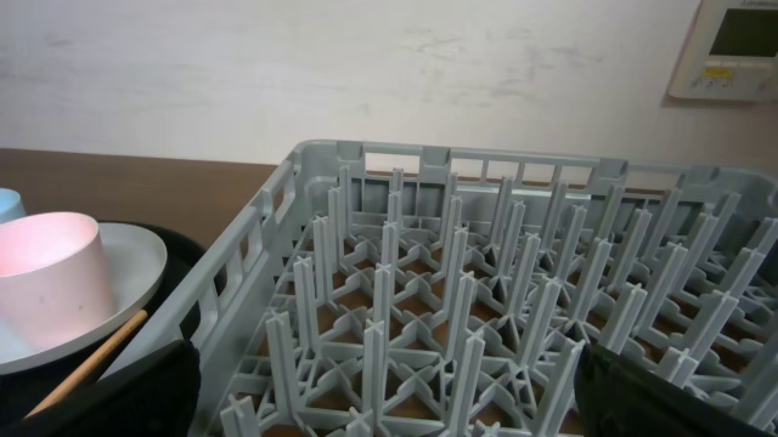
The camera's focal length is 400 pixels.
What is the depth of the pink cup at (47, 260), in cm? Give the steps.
Physical span ~ 9.7 cm
Endpoints: (38, 215), (64, 341)
Span in the image = sqrt((64 - 38)**2 + (341 - 215)**2) = 129 px
Depth = focal length * physical span / span in the image = 400 * 9.7 / 129 = 30.1 cm
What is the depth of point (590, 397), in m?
0.088
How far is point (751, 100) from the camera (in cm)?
54.5
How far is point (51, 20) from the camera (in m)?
0.558
